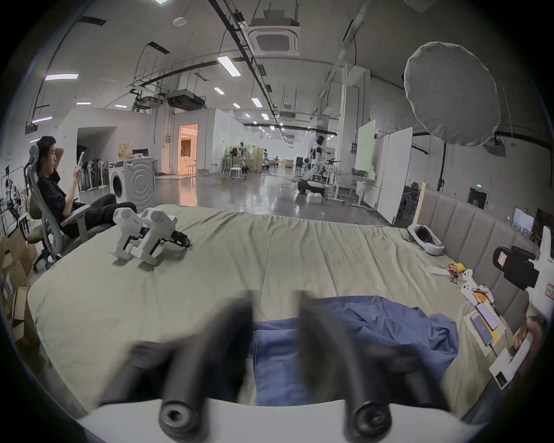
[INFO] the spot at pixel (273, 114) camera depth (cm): 619.4
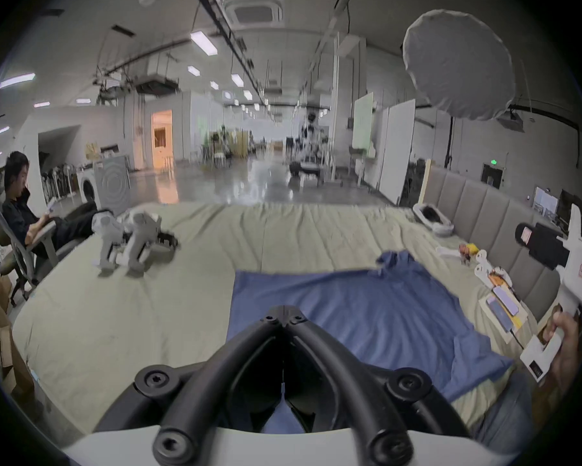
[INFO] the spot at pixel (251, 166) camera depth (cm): 516.4
